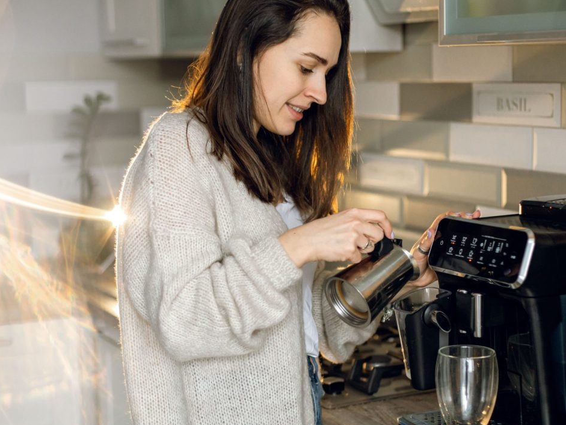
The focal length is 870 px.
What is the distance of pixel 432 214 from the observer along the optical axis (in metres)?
2.03

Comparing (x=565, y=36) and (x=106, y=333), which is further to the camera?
(x=106, y=333)

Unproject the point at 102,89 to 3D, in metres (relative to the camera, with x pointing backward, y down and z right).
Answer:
(-2.90, -0.41, -0.60)

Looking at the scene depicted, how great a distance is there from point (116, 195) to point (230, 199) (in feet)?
5.74

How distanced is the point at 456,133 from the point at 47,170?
145 cm

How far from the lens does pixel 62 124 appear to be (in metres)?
2.85

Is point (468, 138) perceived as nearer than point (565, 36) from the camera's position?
No

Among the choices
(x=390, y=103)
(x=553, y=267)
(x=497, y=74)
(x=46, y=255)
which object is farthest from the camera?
(x=46, y=255)

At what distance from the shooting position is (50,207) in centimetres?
281

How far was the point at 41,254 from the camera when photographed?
2.74 meters

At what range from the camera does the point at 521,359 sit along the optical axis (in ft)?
4.05

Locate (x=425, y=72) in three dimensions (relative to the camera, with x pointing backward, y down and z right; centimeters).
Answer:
(-200, -32, 33)

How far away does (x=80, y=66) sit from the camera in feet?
9.35

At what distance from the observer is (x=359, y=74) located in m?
2.23

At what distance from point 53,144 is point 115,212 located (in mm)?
293

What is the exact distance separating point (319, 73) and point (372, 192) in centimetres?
95

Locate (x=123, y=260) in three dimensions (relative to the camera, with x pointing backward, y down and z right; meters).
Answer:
(-1.24, 0.07, -0.23)

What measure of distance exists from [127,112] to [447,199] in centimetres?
137

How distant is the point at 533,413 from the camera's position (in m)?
1.22

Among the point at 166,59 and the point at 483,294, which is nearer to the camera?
the point at 483,294

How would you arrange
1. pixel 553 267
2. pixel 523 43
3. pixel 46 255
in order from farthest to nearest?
1. pixel 46 255
2. pixel 523 43
3. pixel 553 267

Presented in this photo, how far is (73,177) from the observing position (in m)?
2.87

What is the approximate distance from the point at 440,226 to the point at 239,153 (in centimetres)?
32
